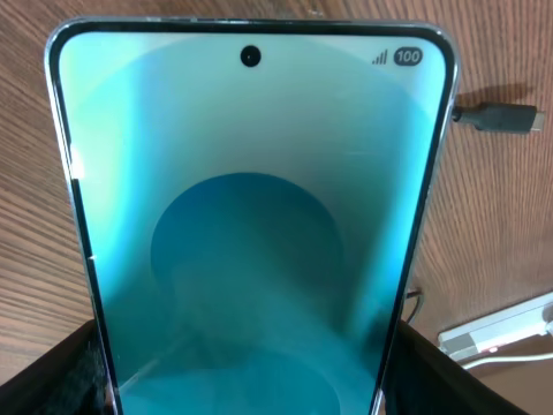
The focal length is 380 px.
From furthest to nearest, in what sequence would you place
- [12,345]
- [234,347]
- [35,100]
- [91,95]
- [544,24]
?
[12,345], [544,24], [35,100], [234,347], [91,95]

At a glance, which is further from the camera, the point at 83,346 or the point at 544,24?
the point at 544,24

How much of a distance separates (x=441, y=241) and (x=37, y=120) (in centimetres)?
24.0

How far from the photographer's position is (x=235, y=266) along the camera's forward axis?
81 mm

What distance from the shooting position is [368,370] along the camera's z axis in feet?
0.281

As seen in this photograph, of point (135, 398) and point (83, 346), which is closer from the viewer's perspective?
point (83, 346)

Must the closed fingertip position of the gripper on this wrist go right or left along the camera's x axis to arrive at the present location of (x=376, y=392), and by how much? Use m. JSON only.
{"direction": "right", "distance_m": 0.030}

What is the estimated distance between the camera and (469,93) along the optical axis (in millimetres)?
161

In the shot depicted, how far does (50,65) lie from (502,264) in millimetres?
343

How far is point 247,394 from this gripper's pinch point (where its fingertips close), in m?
0.014

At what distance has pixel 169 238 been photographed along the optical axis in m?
0.077

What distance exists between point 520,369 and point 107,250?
861mm

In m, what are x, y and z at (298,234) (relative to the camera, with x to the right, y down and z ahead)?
(0.004, 0.006, 0.078)

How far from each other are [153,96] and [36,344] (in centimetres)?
24.5

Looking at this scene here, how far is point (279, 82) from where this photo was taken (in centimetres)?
6.5

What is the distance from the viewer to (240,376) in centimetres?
9.4

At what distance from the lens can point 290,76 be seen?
0.214 feet

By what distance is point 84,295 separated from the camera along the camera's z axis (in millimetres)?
205

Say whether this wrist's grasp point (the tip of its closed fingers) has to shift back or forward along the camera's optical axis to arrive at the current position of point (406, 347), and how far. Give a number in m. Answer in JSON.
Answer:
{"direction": "back", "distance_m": 0.018}

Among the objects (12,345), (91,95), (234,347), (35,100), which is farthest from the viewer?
(12,345)

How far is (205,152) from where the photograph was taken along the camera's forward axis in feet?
0.228

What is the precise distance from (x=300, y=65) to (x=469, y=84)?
0.399ft

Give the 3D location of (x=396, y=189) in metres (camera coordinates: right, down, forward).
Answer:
(0.023, -0.003, 0.074)

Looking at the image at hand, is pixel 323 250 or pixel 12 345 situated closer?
pixel 323 250

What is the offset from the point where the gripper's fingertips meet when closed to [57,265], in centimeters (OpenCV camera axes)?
(-10.3, -0.5, 8.5)

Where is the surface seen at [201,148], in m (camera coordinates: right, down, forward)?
(-0.014, -0.011, 0.069)
